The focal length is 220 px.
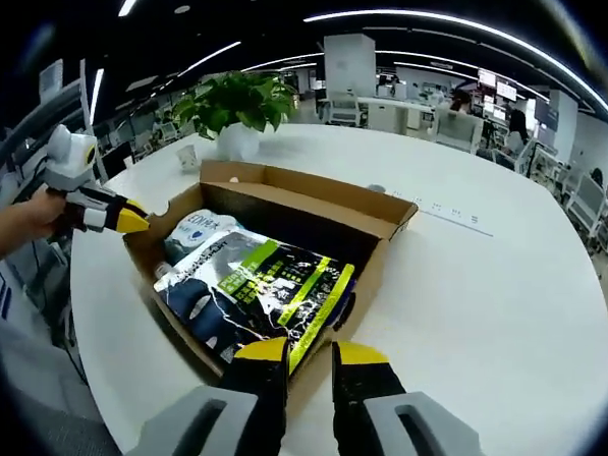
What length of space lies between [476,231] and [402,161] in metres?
0.330

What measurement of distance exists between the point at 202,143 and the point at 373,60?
499.9cm

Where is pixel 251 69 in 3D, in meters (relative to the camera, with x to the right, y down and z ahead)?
(-1.557, -4.619, 4.860)

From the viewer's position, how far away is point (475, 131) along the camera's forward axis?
54.69 inches

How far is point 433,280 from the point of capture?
9.07 inches

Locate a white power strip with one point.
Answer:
(453, 215)

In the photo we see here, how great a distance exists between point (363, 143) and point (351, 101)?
2.539 meters

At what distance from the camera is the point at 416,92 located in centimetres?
445.4

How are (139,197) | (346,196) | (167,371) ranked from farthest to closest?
(139,197)
(346,196)
(167,371)

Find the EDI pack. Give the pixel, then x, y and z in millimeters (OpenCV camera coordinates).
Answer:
(198, 231), at (-133, 3, 246)

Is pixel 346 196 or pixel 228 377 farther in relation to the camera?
pixel 346 196

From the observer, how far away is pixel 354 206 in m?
0.340

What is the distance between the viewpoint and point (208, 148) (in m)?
0.914

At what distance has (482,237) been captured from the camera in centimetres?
27.8

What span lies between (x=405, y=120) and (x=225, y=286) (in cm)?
376.5

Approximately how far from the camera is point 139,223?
0.722 ft

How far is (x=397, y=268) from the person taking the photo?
0.834 ft

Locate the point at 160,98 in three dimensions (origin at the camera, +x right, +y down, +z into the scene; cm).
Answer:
(-411.8, -378.7, 429.4)

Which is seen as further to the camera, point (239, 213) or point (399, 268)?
point (239, 213)

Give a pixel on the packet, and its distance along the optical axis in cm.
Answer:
(269, 282), 17.0 cm
